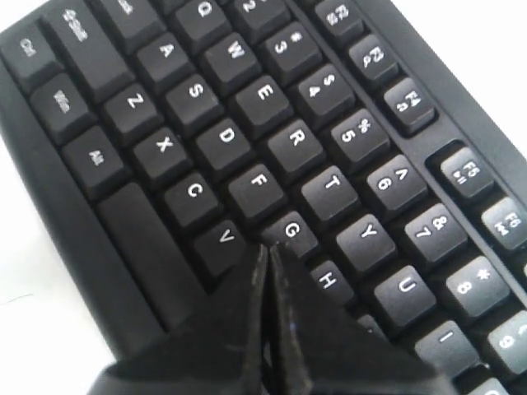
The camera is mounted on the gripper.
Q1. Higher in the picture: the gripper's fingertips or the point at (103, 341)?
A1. the gripper's fingertips

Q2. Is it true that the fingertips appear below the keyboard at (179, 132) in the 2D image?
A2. yes

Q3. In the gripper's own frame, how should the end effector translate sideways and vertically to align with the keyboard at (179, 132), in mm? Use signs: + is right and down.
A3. (-29, -41)

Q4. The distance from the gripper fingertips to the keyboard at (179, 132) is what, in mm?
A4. 61

